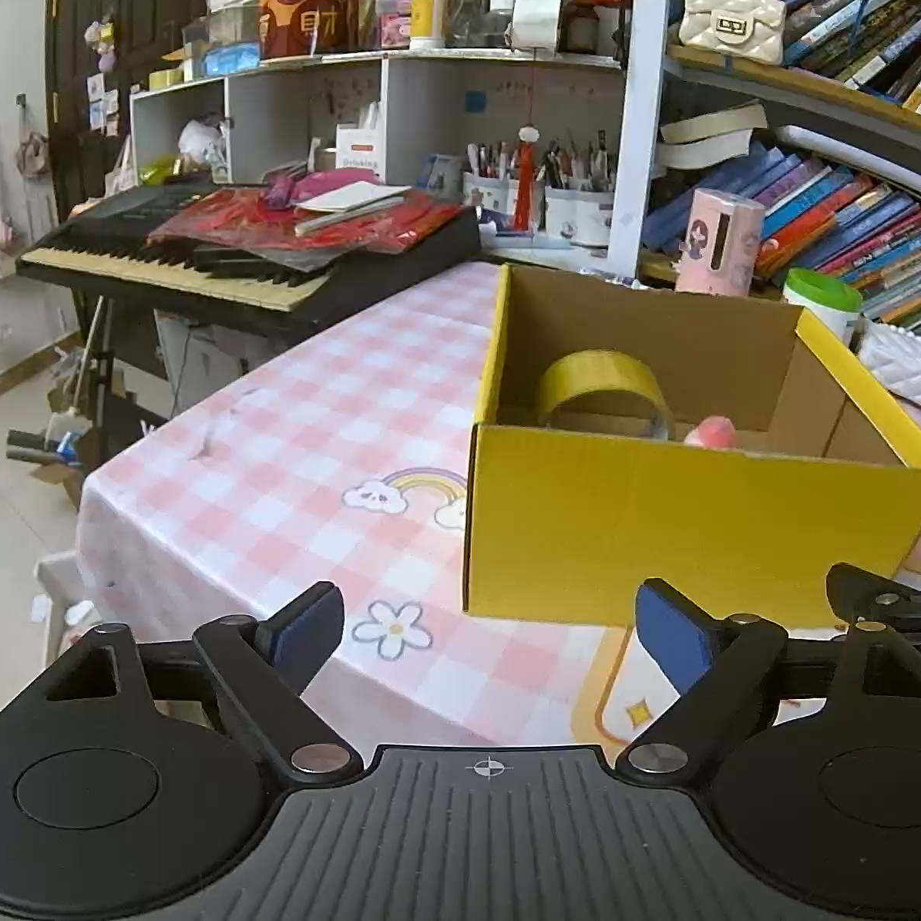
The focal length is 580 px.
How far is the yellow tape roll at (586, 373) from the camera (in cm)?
35.4
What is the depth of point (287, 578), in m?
0.300
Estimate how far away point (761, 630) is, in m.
0.094
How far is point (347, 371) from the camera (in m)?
0.496
